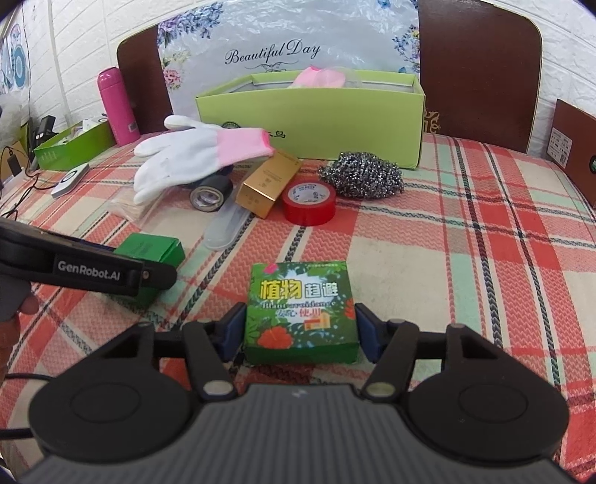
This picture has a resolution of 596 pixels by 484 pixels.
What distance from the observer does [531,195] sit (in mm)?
240

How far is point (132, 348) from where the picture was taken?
0.245 ft

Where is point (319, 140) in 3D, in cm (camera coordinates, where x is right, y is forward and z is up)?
(2.4, 30.3, 11.5)

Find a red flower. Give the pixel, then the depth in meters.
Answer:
(275,338), 0.121 meters

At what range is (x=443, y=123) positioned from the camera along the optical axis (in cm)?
37.3

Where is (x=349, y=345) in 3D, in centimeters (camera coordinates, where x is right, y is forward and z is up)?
(2.3, 11.8, -4.7)

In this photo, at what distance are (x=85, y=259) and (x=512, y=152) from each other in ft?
1.653

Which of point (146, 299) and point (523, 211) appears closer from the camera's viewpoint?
point (146, 299)

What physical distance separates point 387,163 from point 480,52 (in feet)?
0.934

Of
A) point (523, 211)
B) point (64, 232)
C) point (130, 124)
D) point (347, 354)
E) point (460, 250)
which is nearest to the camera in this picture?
point (347, 354)

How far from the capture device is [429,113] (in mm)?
373

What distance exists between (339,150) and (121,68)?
59.9 cm

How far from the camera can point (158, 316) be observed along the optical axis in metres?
0.172

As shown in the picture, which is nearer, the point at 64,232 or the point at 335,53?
the point at 64,232

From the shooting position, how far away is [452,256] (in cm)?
19.4

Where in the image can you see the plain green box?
[153,248]

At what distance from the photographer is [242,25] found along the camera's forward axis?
0.359 metres

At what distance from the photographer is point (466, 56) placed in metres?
0.289

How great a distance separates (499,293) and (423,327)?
7.1 centimetres
